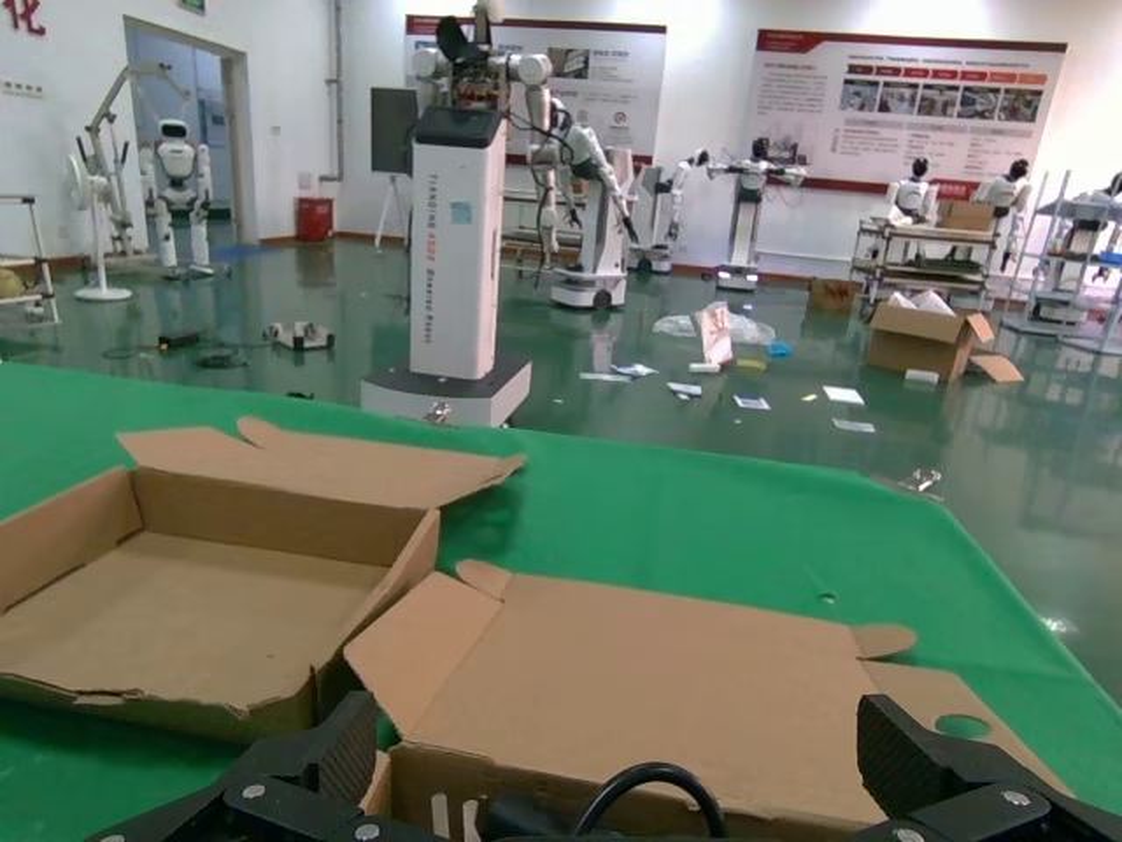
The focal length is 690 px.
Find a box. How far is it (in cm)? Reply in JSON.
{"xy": [188, 592], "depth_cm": 46.0}
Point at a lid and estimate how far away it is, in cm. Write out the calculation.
Location: (321, 465)
Edges: (124, 434), (488, 486)
Size in the image = sqrt((488 - 124)^2 + (486 - 434)^2) = 368 px
Actual size ≈ 30.3 cm
Distance from the camera = focal length * actual size / size in the image = 690 * 30.3 / 368 = 56.8 cm
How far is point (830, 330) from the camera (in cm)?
551.5
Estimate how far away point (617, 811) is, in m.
0.275
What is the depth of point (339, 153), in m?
6.947
